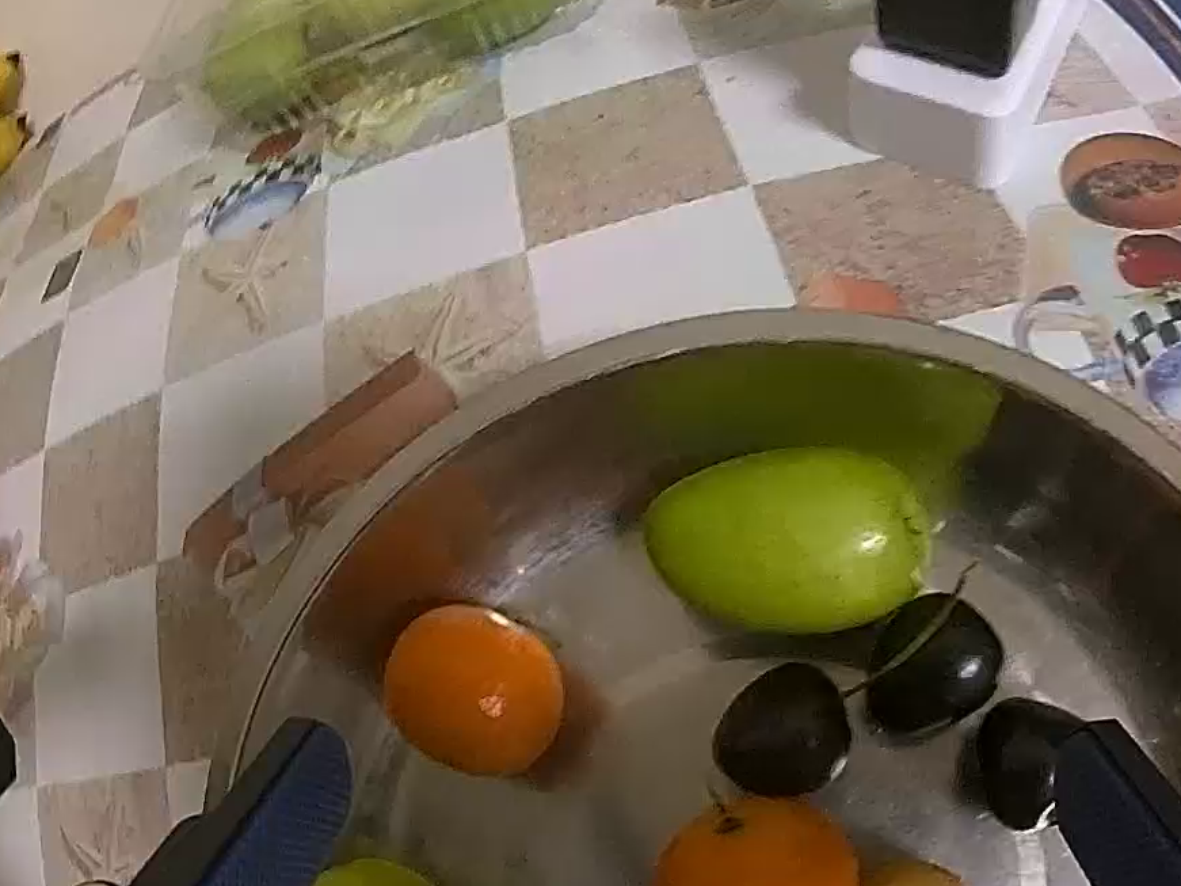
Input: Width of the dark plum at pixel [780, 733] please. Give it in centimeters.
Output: 2.6 cm
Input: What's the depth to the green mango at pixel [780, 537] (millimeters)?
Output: 152 mm
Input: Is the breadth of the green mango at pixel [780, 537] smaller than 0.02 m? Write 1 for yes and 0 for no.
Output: 0
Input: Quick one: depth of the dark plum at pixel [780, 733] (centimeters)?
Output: 14.7 cm
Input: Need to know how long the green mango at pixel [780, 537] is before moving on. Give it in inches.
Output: 2.2 in
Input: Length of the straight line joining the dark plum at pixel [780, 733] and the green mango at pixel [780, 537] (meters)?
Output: 0.036 m
